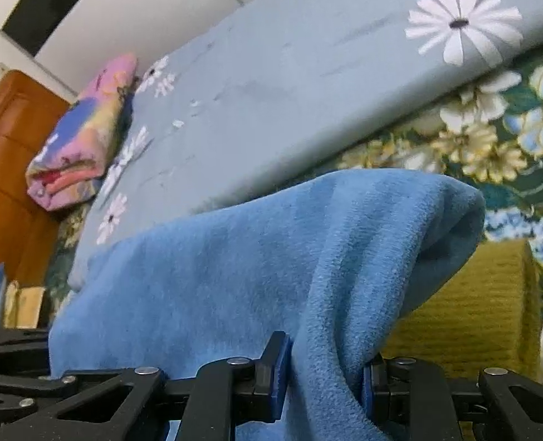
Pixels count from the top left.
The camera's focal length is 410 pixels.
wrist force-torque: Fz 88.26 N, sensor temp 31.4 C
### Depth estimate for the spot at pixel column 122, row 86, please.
1.68 m

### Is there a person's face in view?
No, none visible.

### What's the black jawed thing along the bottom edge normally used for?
It's a gripper, used for grasping and holding objects.

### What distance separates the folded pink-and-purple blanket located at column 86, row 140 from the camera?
1.46 m

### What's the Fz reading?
88.26 N

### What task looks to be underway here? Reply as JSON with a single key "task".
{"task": "handling or folding a blue cloth"}

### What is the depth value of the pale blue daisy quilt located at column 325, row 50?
0.81 m

